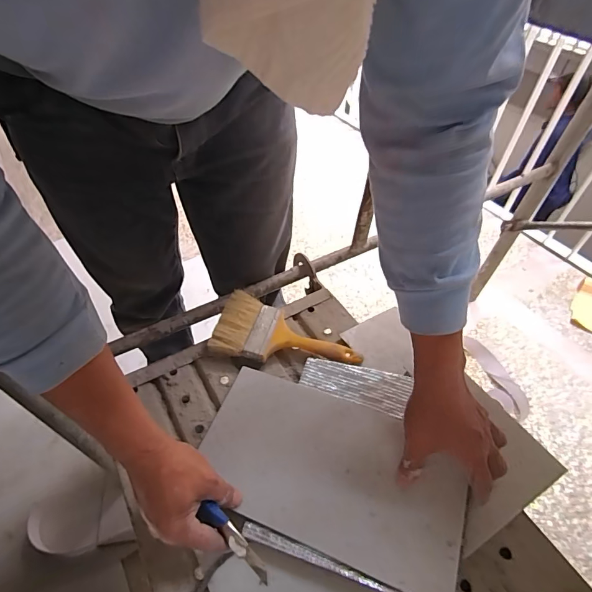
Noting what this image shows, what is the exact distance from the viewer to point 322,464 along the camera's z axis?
43.0cm

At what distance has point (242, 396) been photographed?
0.491 meters

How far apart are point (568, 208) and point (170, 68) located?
155.1cm

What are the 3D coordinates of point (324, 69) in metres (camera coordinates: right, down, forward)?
(0.013, -0.107, 0.189)

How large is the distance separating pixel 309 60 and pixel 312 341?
415 millimetres

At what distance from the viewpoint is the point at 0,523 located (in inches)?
31.00

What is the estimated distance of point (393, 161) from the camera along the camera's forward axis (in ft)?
1.065

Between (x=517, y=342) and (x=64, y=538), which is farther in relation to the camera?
(x=517, y=342)

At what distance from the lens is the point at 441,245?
0.331m

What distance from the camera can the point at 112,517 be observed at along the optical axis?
0.810 meters

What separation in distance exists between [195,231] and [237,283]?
0.357 feet

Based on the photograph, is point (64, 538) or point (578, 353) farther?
point (578, 353)

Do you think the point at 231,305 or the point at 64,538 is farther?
the point at 64,538

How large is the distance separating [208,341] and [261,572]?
0.298m

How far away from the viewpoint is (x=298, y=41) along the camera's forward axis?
0.594 ft

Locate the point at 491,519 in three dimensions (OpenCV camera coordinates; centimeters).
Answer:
(21.7, 25.0, 41.1)

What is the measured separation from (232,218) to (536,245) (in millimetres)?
1367

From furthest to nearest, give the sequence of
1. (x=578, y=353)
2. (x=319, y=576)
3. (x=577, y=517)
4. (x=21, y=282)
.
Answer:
(x=578, y=353)
(x=577, y=517)
(x=319, y=576)
(x=21, y=282)

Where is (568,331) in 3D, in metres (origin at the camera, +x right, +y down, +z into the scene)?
(0.870, 0.119, 1.238)

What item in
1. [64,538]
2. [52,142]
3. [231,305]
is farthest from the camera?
[64,538]

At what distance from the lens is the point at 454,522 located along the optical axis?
15.57 inches

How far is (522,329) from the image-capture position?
1263mm

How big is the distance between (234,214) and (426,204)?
0.308 metres
